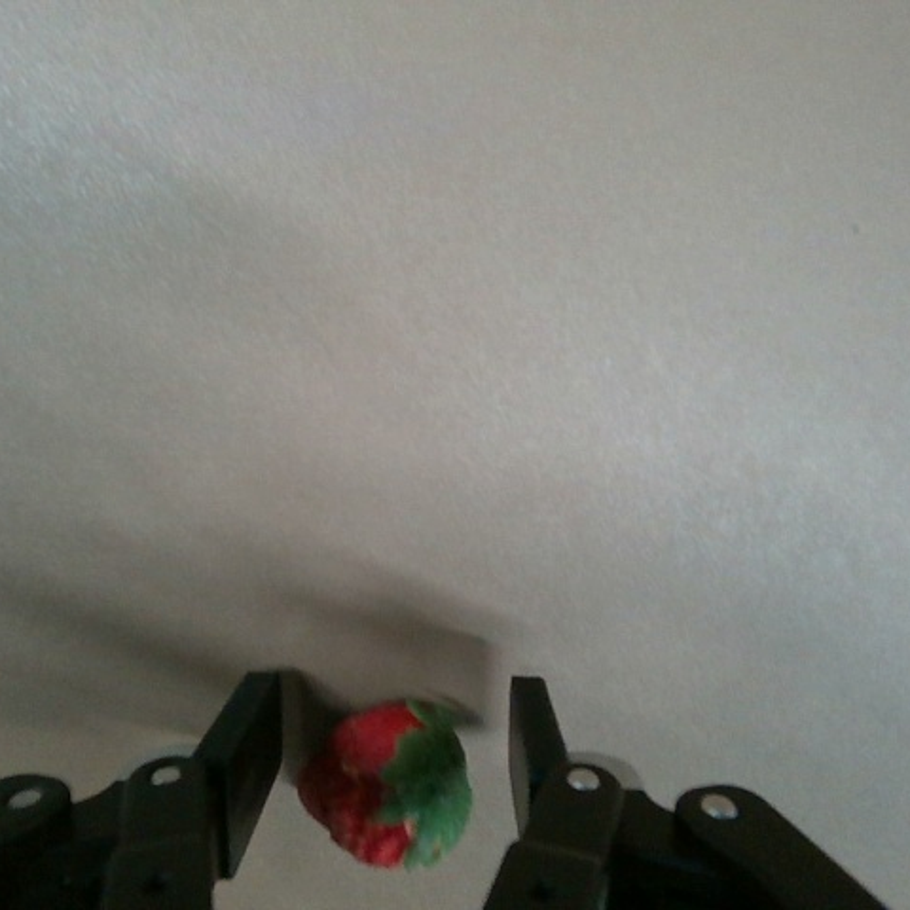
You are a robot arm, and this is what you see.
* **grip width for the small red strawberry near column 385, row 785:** 3.3 cm
